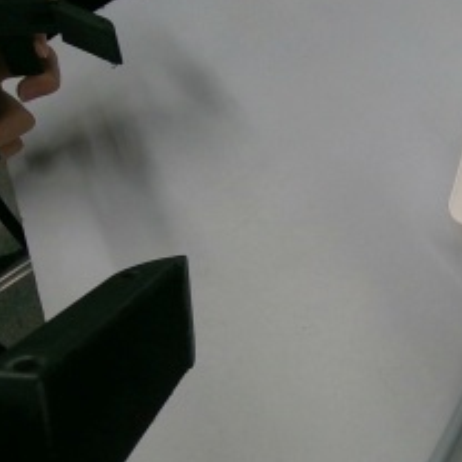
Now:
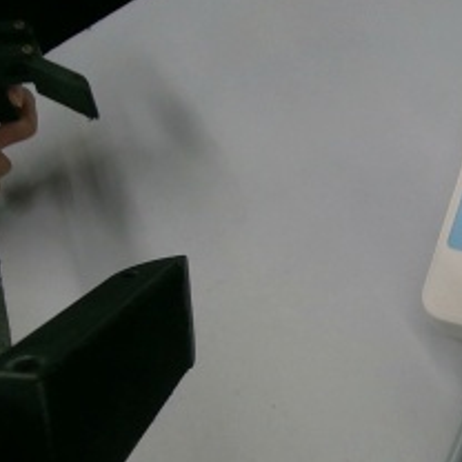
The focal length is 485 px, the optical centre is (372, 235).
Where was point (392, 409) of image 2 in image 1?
[421, 321]
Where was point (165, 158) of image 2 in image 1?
[185, 118]
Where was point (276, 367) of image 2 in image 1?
[305, 293]
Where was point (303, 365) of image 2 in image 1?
[331, 289]
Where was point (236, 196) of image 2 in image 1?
[257, 146]
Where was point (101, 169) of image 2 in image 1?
[121, 132]
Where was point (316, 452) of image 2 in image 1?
[348, 365]
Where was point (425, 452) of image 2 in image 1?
[456, 356]
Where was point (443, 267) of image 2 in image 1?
out of view
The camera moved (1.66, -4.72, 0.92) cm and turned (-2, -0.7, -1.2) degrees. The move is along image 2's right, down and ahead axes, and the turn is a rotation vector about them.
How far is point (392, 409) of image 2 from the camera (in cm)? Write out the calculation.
Match in image 1: (421, 321)
Lens distortion: small
With the camera's turn undone = (421, 321) rotated by (2, 0.7, 1.2) degrees = (425, 305)
Shift in y = 305 - 409 = -104 px
Pixels from centre = 305 - 235 = 70 px
Depth = (focal length * move down - pixels from centre * move ahead) / shift = (485 * (-4.72) - 70 * 0.92) / (-104) = (-2289.2 - 64.4) / (-104) = -2353.6 / (-104) = 22.6 cm
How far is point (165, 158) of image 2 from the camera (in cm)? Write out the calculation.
Match in image 1: (185, 118)
Lens distortion: small
With the camera's turn undone = (185, 118) rotated by (2, 0.7, 1.2) degrees = (193, 97)
Shift in y = 97 - 158 = -61 px
Pixels from centre = 97 - 235 = -138 px
Depth = (focal length * move down - pixels from centre * move ahead) / shift = (485 * (-4.72) - (-138) * 0.92) / (-61) = (-2289.2 - (-126.96)) / (-61) = -2162.24 / (-61) = 35.4 cm
